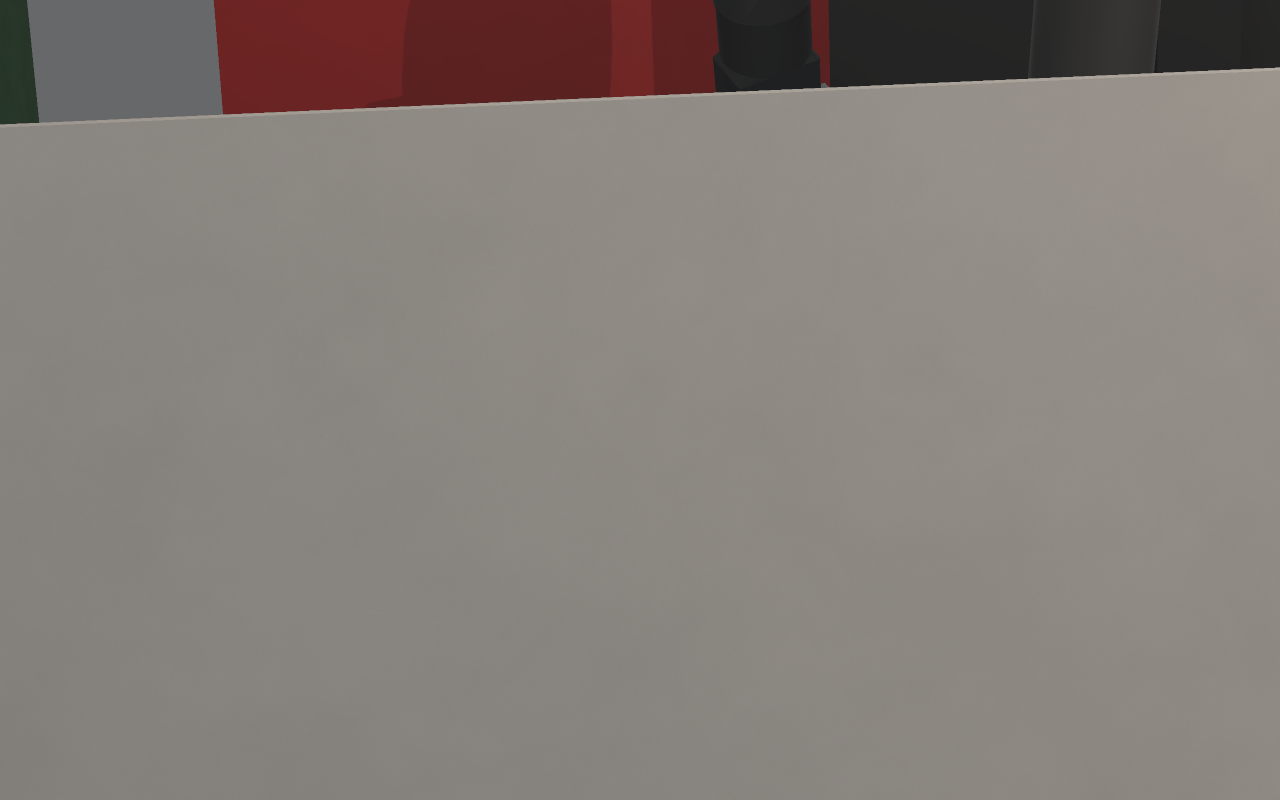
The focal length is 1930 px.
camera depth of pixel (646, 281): 2.0ft
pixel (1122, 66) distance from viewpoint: 3.5ft
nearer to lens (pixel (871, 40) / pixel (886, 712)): pixel (886, 712)
